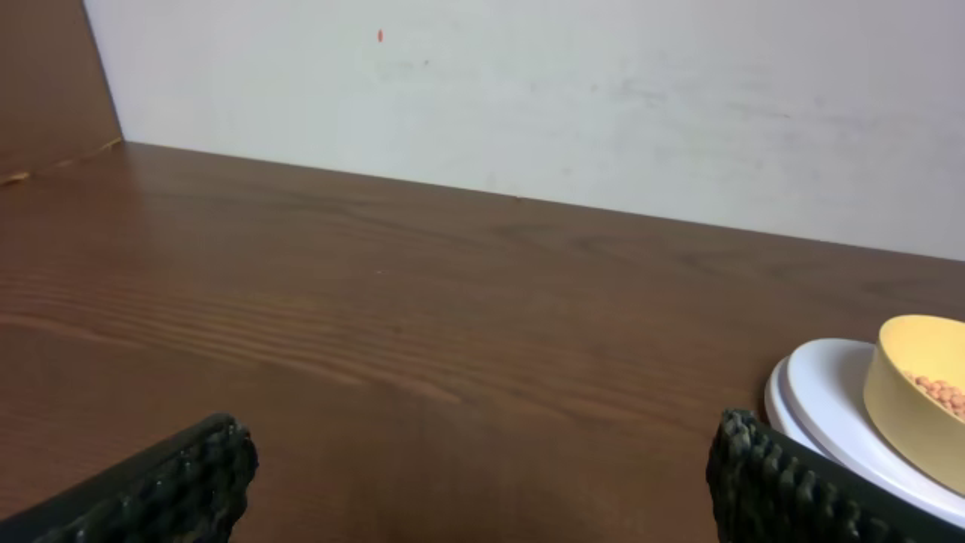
Compute the lateral displacement of the white scale near column 816, row 383 from the center of the fingertips. Report lengths in inches.
Answer: About 8.4 inches right, I think.
Compute the lateral displacement of the pale yellow bowl near column 920, row 349 from the center of the fingertips. Report lengths in inches.
Answer: About 11.1 inches right, I think.
